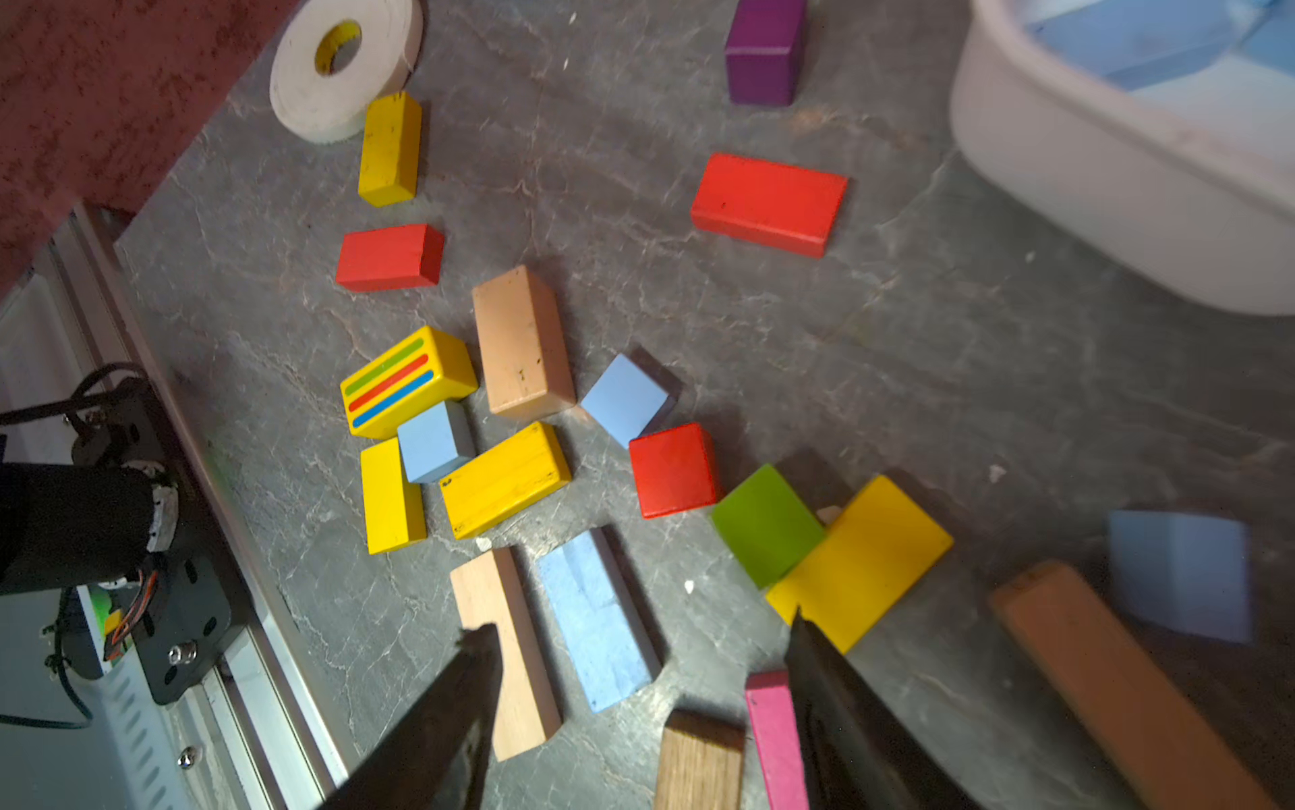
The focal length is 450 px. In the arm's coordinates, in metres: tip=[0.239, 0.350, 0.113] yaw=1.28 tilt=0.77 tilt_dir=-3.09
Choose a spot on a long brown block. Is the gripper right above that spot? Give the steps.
Long brown block: pixel (1122, 688)
Where the gripper would land: (716, 590)
Offset right in the image ≈ 0.122 m
Offset up in the image ≈ -0.019 m
Image right, in the arm's axes = (cos(yaw), sin(yaw)) = (cos(1.28), sin(1.28)) = (0.287, 0.958)
Image up, in the arm's axes = (-sin(yaw), cos(yaw)) = (-0.958, 0.287)
Move = offset right × image right + offset up × image up = 0.122 × (0.287, 0.958) + (-0.019) × (-0.958, 0.287) = (0.053, 0.111) m
New position = tip + move = (0.239, 0.350) + (0.053, 0.111) = (0.292, 0.461) m
Length of the move = √(0.053² + 0.111²) = 0.123 m
Lined up (within 0.02 m)? 0.123 ≥ 0.02, so no
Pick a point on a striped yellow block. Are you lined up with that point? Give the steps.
Striped yellow block: pixel (407, 382)
Where the gripper would land: (716, 590)
Offset right in the image ≈ -0.139 m
Offset up in the image ≈ 0.085 m
Image right, in the arm's axes = (cos(yaw), sin(yaw)) = (cos(1.28), sin(1.28)) = (0.287, 0.958)
Image up, in the arm's axes = (-sin(yaw), cos(yaw)) = (-0.958, 0.287)
Move = offset right × image right + offset up × image up = -0.139 × (0.287, 0.958) + 0.085 × (-0.958, 0.287) = (-0.121, -0.109) m
New position = tip + move = (0.239, 0.350) + (-0.121, -0.109) = (0.118, 0.241) m
Length of the move = √((-0.121)² + (-0.109)²) = 0.163 m
Lined up (within 0.02 m)? 0.163 ≥ 0.02, so no
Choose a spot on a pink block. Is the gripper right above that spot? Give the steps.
Pink block: pixel (774, 737)
Where the gripper would land: (716, 590)
Offset right in the image ≈ 0.021 m
Offset up in the image ≈ -0.043 m
Image right, in the arm's axes = (cos(yaw), sin(yaw)) = (cos(1.28), sin(1.28)) = (0.287, 0.958)
Image up, in the arm's axes = (-sin(yaw), cos(yaw)) = (-0.958, 0.287)
Move = offset right × image right + offset up × image up = 0.021 × (0.287, 0.958) + (-0.043) × (-0.958, 0.287) = (0.047, 0.008) m
New position = tip + move = (0.239, 0.350) + (0.047, 0.008) = (0.286, 0.358) m
Length of the move = √(0.047² + 0.008²) = 0.048 m
Lined up (within 0.02 m)? 0.048 ≥ 0.02, so no
